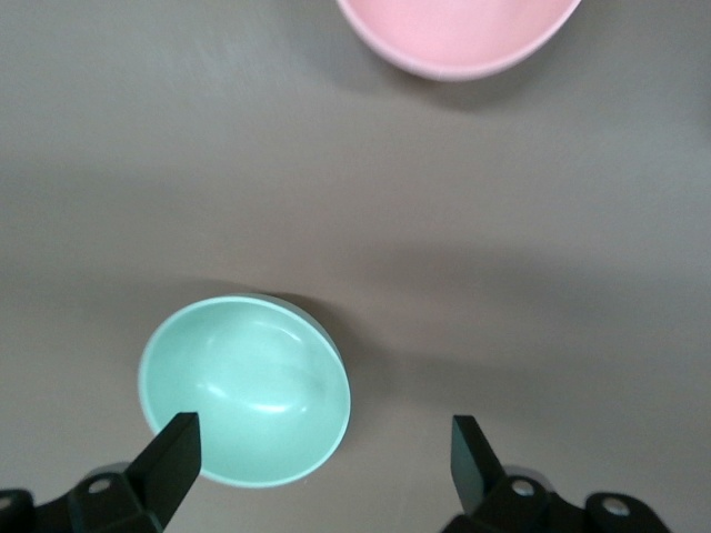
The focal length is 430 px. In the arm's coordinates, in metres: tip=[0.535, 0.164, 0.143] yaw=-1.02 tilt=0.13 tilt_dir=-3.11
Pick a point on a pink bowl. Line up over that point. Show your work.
Pink bowl: at (438, 39)
Spot straight below the gripper: (354, 304)
Offset right in the image ≈ 0.053 m
Offset up in the image ≈ 0.170 m
Image right, in the arm's axes = (cos(yaw), sin(yaw)) = (cos(-1.02), sin(-1.02)) = (0.523, -0.852)
Image up, in the arm's axes = (-sin(yaw), cos(yaw)) = (0.852, 0.523)
Move = offset right · image right + offset up · image up = 0.053 · (0.523, -0.852) + 0.170 · (0.852, 0.523) = (0.173, 0.044) m
Goal = tip + move = (0.535, 0.164) + (0.173, 0.044) = (0.708, 0.208) m
Length of the move = √(0.173² + 0.044²) = 0.179 m
Lined up already (within 0.02 m)? 0.179 ≥ 0.02, so no
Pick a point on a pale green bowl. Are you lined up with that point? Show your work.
Pale green bowl: at (242, 360)
Spot straight below the gripper: (354, 304)
Offset right in the image ≈ -0.083 m
Offset up in the image ≈ -0.041 m
Image right, in the arm's axes = (cos(yaw), sin(yaw)) = (cos(-1.02), sin(-1.02)) = (0.523, -0.852)
Image up, in the arm's axes = (-sin(yaw), cos(yaw)) = (0.852, 0.523)
Move = offset right · image right + offset up · image up = -0.083 · (0.523, -0.852) + (-0.041) · (0.852, 0.523) = (-0.078, 0.049) m
Goal = tip + move = (0.535, 0.164) + (-0.078, 0.049) = (0.457, 0.213) m
Length of the move = √((-0.078)² + 0.049²) = 0.092 m
Lined up (within 0.02 m)? 0.092 ≥ 0.02, so no
